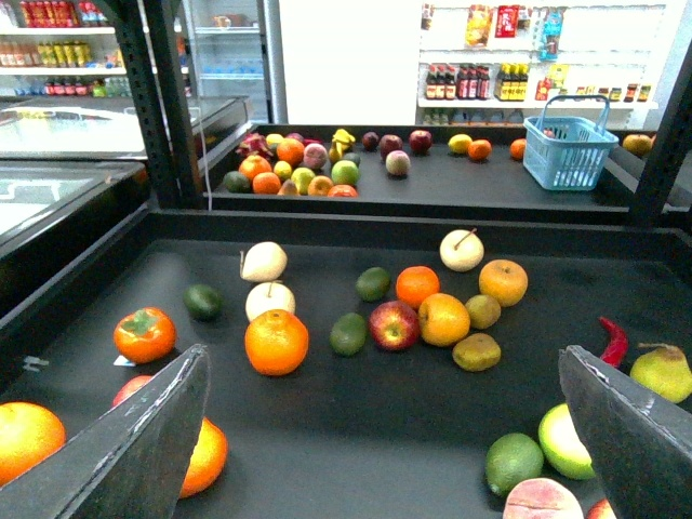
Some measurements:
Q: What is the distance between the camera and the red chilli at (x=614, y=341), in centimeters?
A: 71.1 cm.
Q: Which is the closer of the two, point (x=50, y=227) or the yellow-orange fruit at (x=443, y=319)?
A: The yellow-orange fruit at (x=443, y=319).
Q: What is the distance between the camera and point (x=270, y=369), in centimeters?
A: 64.7 cm.
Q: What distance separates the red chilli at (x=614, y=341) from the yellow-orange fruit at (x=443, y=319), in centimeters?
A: 29.0 cm.
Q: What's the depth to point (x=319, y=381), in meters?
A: 0.666 m.
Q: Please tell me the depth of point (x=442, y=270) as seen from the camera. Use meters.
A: 0.944 m.
